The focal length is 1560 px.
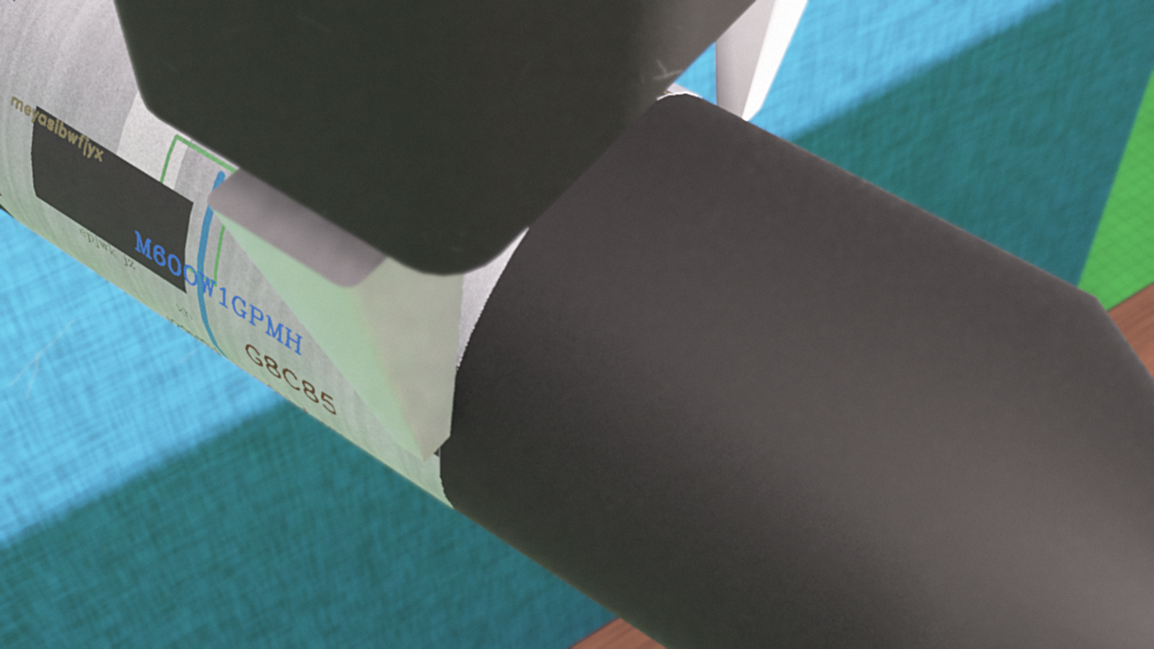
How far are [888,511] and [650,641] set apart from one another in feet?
1.262

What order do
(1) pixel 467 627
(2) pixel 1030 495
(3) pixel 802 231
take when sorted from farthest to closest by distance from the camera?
1. (1) pixel 467 627
2. (3) pixel 802 231
3. (2) pixel 1030 495

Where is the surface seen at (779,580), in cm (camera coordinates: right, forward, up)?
(3.0, 23.1, -3.8)

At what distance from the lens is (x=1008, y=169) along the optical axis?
1.183 meters

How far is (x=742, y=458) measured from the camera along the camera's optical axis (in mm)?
232

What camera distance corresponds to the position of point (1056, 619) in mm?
224

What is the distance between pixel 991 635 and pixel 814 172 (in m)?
0.080

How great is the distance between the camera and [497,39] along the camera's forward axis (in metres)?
0.152

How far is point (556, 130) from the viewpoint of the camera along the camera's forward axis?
0.569 ft

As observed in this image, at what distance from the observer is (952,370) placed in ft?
0.747

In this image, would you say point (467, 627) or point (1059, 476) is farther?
point (467, 627)

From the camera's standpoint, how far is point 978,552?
0.728 ft

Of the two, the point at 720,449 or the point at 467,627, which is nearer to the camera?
the point at 720,449

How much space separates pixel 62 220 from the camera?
29.8 cm

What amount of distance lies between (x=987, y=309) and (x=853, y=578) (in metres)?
0.046

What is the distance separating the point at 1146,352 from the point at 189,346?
0.453 m

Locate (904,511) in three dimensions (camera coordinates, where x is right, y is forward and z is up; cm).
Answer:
(4.7, 22.2, -2.7)

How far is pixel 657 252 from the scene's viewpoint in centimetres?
24.3

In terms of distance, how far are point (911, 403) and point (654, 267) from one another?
44 millimetres

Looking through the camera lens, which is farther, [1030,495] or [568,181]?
[1030,495]

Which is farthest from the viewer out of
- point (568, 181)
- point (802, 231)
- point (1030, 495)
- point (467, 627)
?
point (467, 627)

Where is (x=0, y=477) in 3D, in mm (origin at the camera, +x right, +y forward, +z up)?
(-281, 762, -75)

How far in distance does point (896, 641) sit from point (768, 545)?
23 mm
